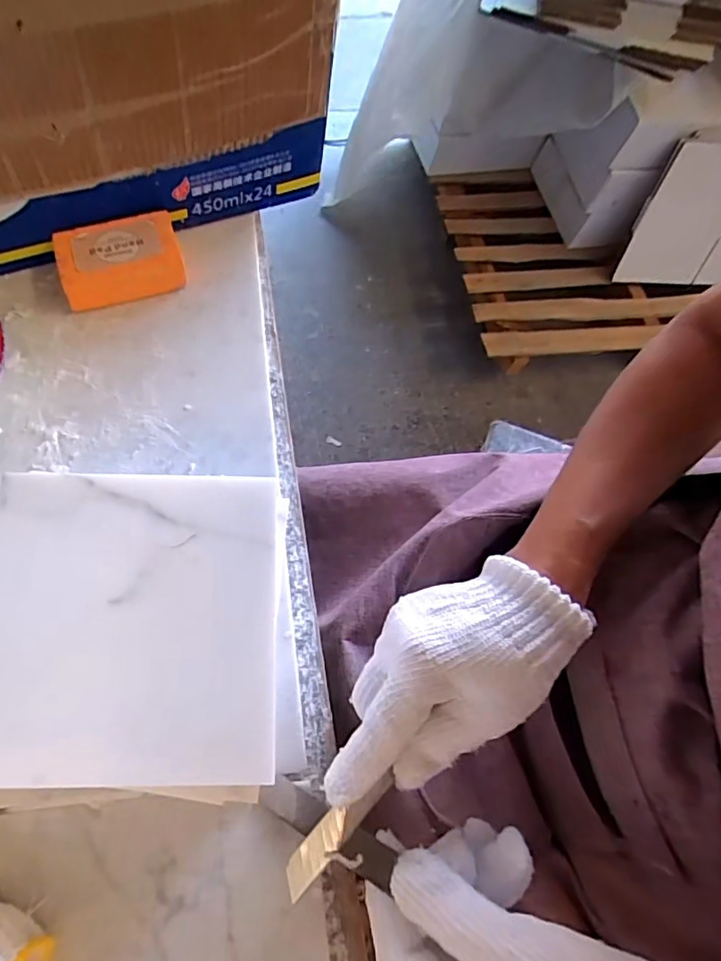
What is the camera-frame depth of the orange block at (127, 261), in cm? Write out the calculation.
Edges: (58, 275), (180, 248)
Actual size parallel to the image plane ≈ 10.1 cm
Size in pixels = √((180 - 58)² + (275 - 248)²) = 125 px
Focal length ≈ 520 px
Distance = focal length · actual size / size in pixels = 520 · 10.1 / 125 = 42.0 cm
